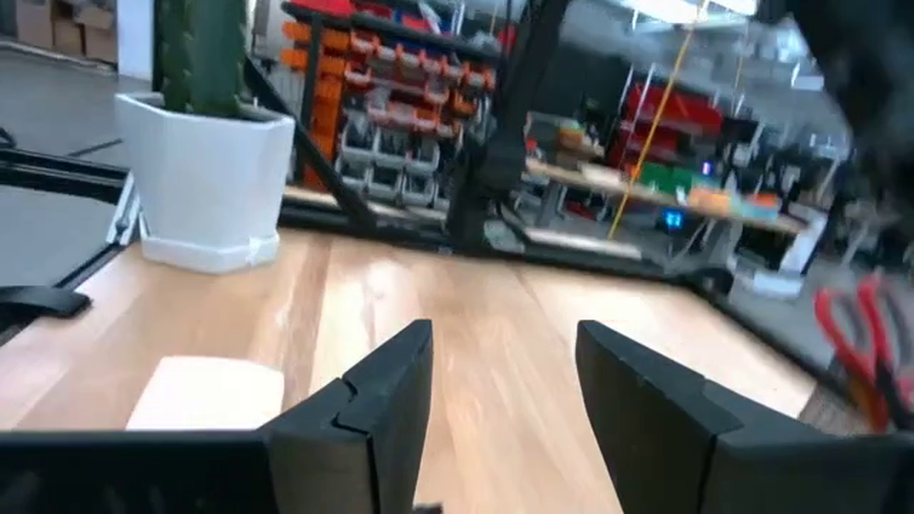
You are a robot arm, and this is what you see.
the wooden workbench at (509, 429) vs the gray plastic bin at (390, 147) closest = the wooden workbench
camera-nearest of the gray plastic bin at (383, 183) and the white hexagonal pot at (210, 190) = the white hexagonal pot
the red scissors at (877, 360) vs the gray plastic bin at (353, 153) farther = the gray plastic bin
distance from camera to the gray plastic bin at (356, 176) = 2128 mm
